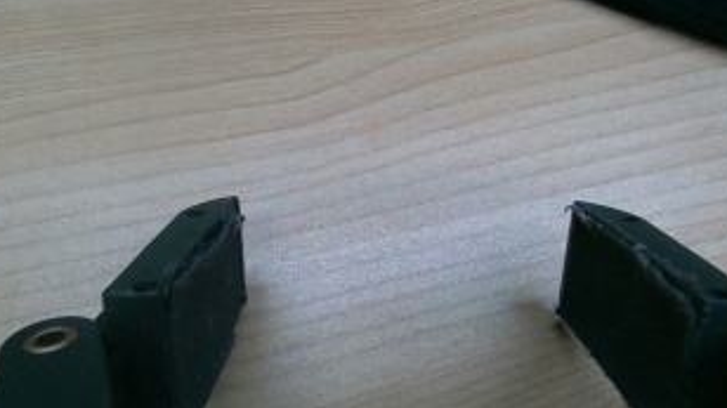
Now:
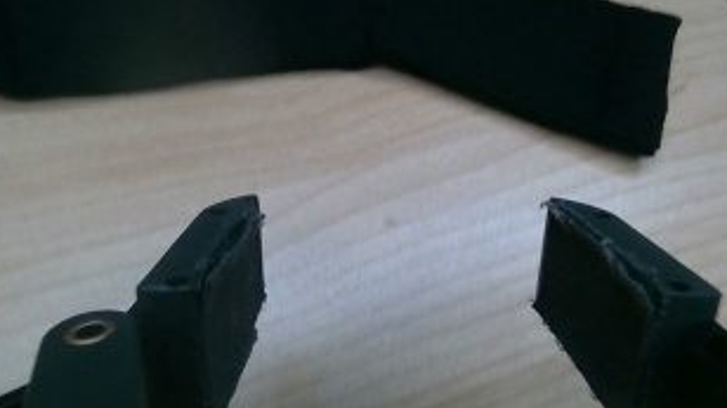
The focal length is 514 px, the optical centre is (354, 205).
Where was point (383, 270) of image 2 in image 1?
[463, 134]
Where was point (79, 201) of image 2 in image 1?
[147, 49]
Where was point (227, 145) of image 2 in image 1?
[301, 10]
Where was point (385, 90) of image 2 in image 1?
out of view
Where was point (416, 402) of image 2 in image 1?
[498, 260]
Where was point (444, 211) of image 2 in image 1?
[529, 86]
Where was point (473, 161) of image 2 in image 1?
[560, 43]
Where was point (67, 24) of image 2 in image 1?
out of view
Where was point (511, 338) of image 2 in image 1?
hidden
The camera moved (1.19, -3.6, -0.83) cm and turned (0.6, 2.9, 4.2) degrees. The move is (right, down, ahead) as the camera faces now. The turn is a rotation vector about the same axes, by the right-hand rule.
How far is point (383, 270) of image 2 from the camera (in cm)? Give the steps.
Match in image 1: (463, 134)
Lens distortion: small
Without the rotation = (463, 134) rotated by (-0.6, -2.9, -4.2) degrees = (431, 133)
Parallax in y = 133 − 270 = -137 px
Pixels from centre = 133 − 205 = -72 px
Depth = (focal length × move down − pixels from centre × move ahead) ÷ parallax = (514 × (-3.6) − (-72) × (-0.83)) ÷ (-137) = (-1850.4 − 59.76) ÷ (-137) = -1910.16 ÷ (-137) = 13.9 cm
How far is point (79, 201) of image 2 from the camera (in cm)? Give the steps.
Match in image 1: (147, 49)
Lens distortion: small
Without the rotation = (147, 49) rotated by (-0.6, -2.9, -4.2) degrees = (106, 68)
Parallax in y = 68 − 201 = -133 px
Pixels from centre = 68 − 205 = -137 px
Depth = (focal length × move down − pixels from centre × move ahead) ÷ parallax = (514 × (-3.6) − (-137) × (-0.83)) ÷ (-133) = (-1850.4 − 113.71) ÷ (-133) = -1964.11 ÷ (-133) = 14.8 cm
